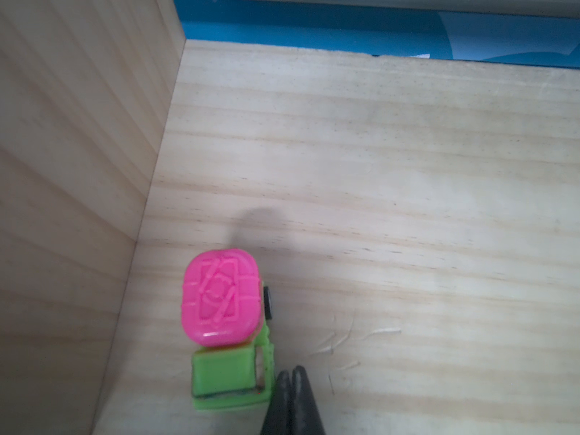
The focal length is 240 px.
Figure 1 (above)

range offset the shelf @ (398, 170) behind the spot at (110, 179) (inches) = 1.4
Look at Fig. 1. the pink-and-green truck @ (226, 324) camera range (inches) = 2.8
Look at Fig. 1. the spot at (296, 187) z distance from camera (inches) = 5.0
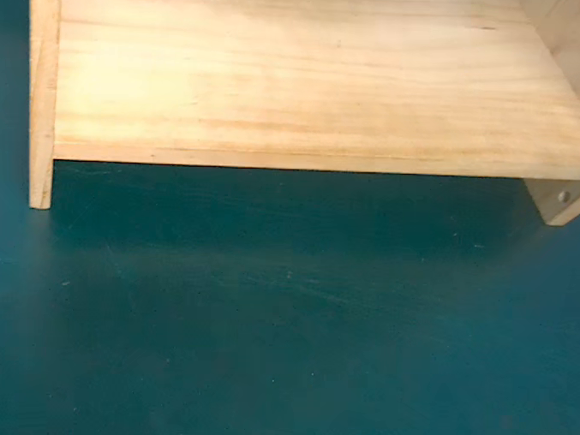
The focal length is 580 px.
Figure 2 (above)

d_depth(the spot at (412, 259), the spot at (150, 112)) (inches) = 4.1
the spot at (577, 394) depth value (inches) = 17.6
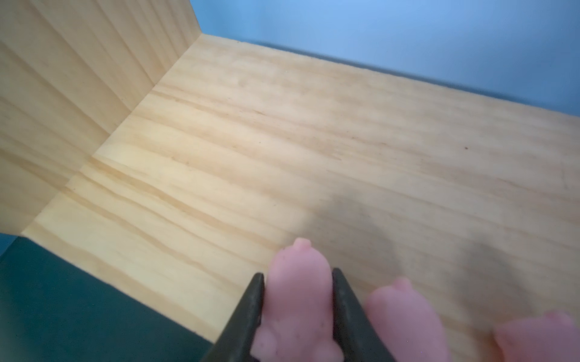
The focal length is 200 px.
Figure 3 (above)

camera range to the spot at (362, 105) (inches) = 6.1
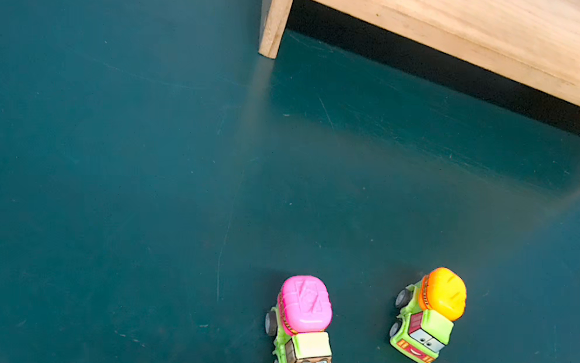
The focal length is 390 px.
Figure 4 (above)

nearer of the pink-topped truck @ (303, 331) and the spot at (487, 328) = pink-topped truck @ (303, 331)
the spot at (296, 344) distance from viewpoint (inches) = 7.2
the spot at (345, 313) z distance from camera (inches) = 9.1
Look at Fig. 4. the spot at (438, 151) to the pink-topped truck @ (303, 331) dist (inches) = 8.8
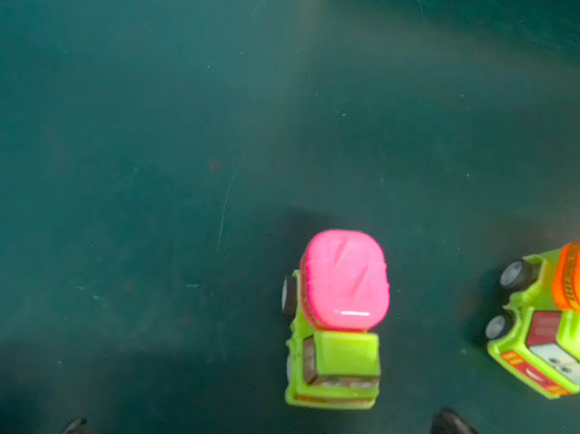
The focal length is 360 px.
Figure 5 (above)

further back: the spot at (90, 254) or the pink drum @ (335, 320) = spot at (90, 254)
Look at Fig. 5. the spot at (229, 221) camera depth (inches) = 5.6
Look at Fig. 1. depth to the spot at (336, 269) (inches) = 4.4
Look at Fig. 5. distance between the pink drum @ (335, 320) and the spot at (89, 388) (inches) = 3.3
